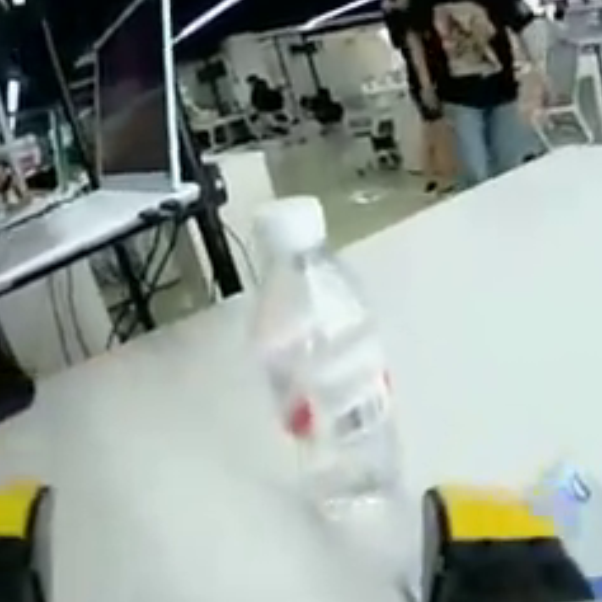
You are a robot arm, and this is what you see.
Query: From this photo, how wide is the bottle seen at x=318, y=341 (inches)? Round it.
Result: 2 inches
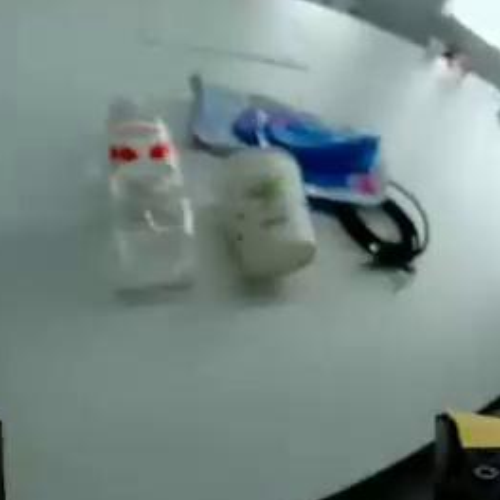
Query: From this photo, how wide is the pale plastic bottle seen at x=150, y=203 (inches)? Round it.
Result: 2 inches
